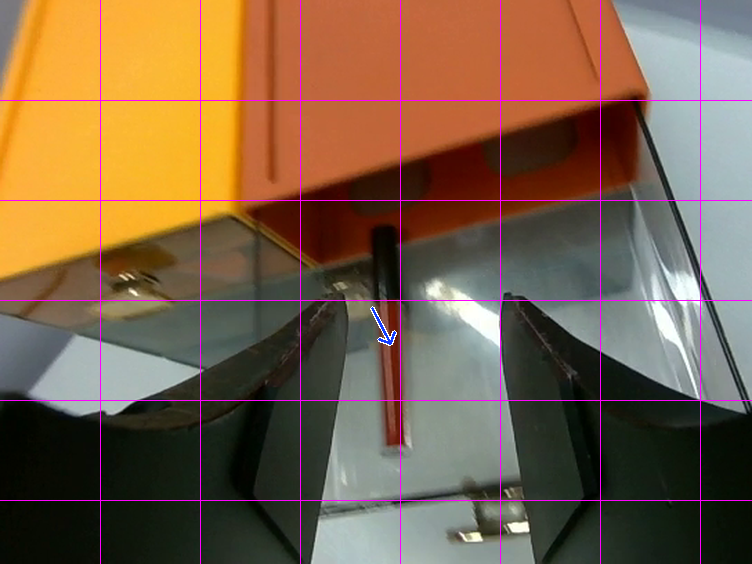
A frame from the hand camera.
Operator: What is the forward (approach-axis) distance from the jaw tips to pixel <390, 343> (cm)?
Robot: 4.2
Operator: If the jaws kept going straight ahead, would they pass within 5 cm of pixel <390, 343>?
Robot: No
